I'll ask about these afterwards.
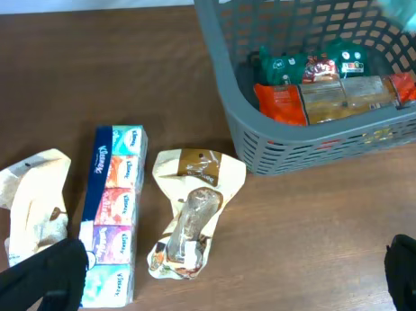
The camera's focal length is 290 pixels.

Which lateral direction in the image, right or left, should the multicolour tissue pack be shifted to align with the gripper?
right
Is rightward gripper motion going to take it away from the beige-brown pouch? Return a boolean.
true
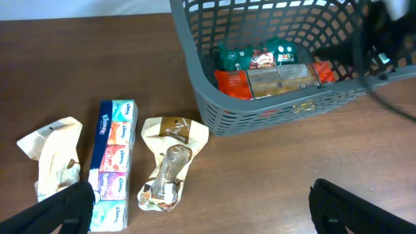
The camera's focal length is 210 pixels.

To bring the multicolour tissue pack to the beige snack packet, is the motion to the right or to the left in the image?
right
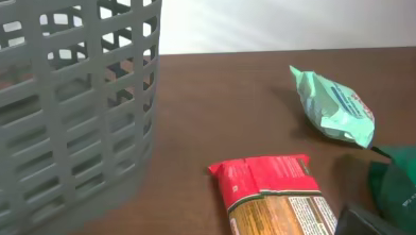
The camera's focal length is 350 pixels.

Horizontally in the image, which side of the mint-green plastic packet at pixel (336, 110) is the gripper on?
left
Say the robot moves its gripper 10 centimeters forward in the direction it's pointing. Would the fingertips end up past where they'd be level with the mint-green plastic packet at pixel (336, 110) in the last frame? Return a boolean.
false
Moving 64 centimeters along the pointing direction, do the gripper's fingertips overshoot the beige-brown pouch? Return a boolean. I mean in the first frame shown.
true
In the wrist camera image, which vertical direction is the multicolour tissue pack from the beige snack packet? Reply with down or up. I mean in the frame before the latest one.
down
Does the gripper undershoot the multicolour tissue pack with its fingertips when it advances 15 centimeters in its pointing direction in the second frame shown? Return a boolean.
true
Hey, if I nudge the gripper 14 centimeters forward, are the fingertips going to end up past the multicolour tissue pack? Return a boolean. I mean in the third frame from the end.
false
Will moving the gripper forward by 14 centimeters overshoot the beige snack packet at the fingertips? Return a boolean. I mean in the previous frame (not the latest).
false
